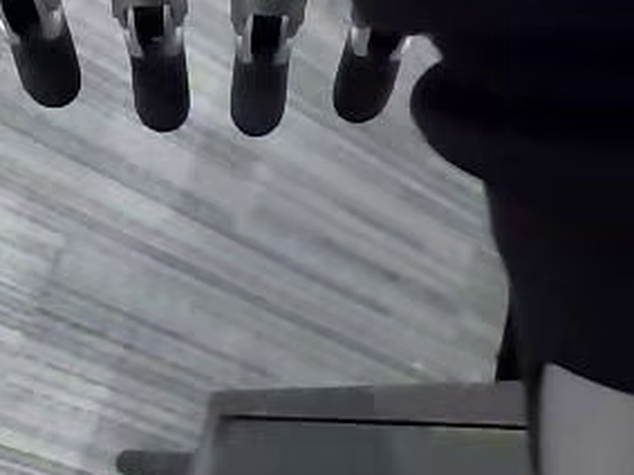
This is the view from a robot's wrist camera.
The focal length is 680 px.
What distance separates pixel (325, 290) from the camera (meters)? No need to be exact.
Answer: 0.74
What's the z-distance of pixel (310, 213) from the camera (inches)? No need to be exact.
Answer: 29
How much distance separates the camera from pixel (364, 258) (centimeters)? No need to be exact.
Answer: 77
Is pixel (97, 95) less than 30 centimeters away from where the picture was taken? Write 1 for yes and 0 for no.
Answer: 0
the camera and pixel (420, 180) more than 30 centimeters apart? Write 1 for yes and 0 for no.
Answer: 1
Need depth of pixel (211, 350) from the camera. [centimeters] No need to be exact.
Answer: 66
